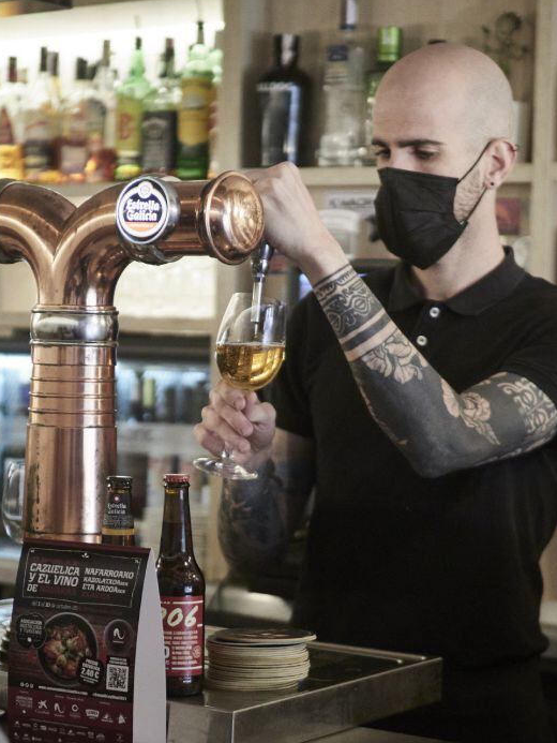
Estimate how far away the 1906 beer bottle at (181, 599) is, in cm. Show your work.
Edges: (172, 473), (190, 697)
Physical size ≈ 20.6 cm
Apparent size = √((190 - 172)² + (697 - 473)²) = 225 px
Focal length ≈ 1330 px
Depth = focal length · physical size / apparent size = 1330 · 20.6 / 225 = 121.8 cm
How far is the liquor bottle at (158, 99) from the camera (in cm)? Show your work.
Edges: (167, 38), (160, 175)
Physical size ≈ 35.7 cm
Apparent size = √((167 - 160)² + (175 - 38)²) = 137 px
Depth = focal length · physical size / apparent size = 1330 · 35.7 / 137 = 346.6 cm
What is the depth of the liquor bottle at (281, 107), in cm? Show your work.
Edges: (284, 32), (284, 161)
Physical size ≈ 31.7 cm
Apparent size = 161 - 32 = 129 px
Depth = focal length · physical size / apparent size = 1330 · 31.7 / 129 = 326.8 cm
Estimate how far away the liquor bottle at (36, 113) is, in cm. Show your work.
Edges: (40, 49), (40, 179)
Physical size ≈ 35.9 cm
Apparent size = 179 - 49 = 130 px
Depth = focal length · physical size / apparent size = 1330 · 35.9 / 130 = 367.3 cm
